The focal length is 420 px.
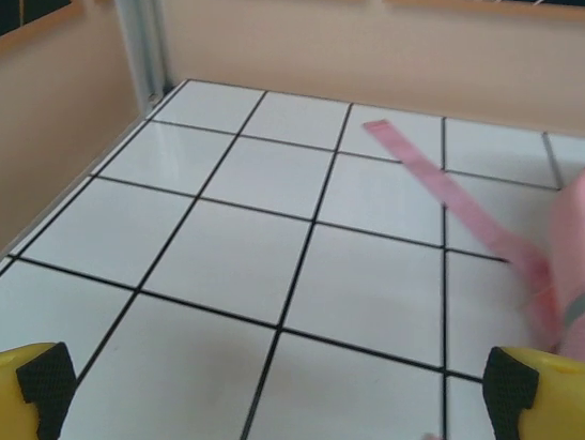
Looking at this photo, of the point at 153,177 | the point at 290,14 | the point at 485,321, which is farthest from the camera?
the point at 290,14

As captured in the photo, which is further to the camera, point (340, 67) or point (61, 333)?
point (340, 67)

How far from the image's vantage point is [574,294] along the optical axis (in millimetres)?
212

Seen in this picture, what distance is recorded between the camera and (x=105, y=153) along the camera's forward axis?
15.73 inches

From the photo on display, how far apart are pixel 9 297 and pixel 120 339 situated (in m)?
0.090

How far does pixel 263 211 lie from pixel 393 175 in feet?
0.412

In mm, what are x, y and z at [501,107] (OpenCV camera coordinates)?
(222, -120, 459)

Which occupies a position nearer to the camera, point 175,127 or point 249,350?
point 249,350

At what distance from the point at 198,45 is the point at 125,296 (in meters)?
0.336

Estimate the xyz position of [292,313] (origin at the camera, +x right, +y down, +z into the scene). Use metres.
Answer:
(0.000, 0.060, 0.275)

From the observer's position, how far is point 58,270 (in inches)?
11.50

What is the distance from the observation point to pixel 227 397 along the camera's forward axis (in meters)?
0.234

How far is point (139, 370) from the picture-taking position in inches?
9.52

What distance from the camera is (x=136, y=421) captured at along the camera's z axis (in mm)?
222

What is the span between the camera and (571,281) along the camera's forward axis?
0.218m

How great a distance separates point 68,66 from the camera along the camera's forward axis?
0.388 meters

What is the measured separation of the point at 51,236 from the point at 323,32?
336mm

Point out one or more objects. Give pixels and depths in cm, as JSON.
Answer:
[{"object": "pink strap", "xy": [445, 191], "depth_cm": 37.2}]
